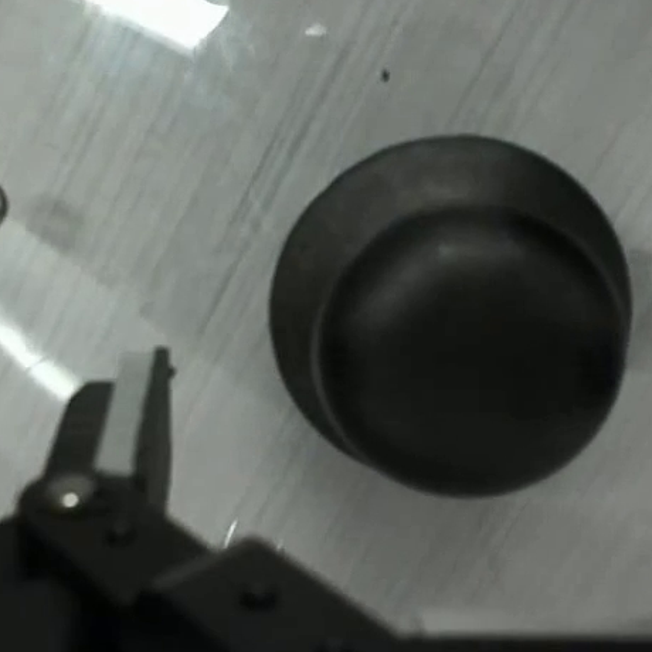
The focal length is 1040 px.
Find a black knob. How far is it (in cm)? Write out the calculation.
Position in the image: (451, 288)
Edge pixels: (271, 315), (630, 315)
Span in the image = 630 - 271 = 359 px
True span ≈ 5.6 cm
Distance = focal length * true span / span in the image = 1040 * 5.6 / 359 = 16.2 cm
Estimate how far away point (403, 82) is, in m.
0.20
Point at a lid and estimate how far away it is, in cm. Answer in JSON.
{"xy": [362, 61], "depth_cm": 19.7}
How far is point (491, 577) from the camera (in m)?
0.22
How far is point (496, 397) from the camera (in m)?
0.15
